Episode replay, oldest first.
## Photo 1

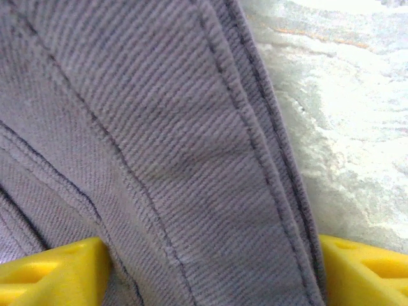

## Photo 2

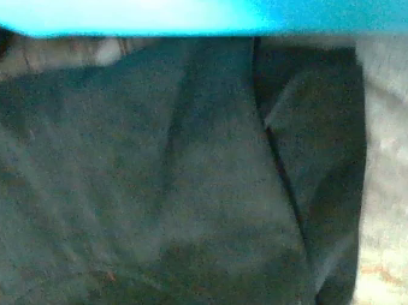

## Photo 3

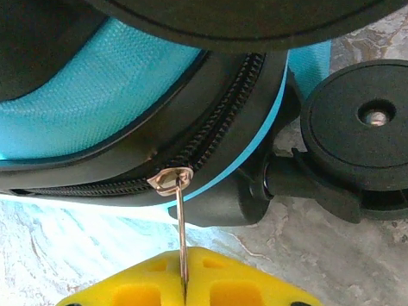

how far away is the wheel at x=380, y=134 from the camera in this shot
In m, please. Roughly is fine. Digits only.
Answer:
0.12
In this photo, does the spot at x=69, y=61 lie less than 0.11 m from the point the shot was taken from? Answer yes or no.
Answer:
Yes.
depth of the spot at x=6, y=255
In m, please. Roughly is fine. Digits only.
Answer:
0.28
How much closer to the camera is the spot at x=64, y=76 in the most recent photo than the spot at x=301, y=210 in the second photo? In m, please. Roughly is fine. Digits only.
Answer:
0.13
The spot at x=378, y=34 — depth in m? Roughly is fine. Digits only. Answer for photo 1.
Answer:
0.07
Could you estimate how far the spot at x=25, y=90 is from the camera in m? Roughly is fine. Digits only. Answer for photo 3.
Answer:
0.07
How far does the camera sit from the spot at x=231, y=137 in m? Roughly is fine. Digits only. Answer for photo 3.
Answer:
0.09
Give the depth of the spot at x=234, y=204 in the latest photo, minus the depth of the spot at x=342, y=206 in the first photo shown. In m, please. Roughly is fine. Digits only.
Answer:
0.05
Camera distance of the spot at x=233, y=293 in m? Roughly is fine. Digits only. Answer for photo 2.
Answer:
0.20
